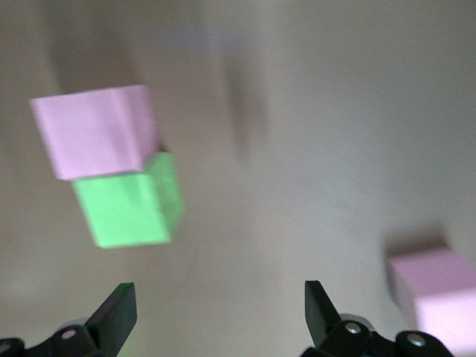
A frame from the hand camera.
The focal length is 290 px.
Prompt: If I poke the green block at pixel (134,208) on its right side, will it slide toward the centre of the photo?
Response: no

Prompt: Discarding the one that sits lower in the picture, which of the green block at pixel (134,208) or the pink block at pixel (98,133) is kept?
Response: the pink block

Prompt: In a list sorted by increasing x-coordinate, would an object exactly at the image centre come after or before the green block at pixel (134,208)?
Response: after

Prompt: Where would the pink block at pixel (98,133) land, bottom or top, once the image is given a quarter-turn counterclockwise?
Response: bottom

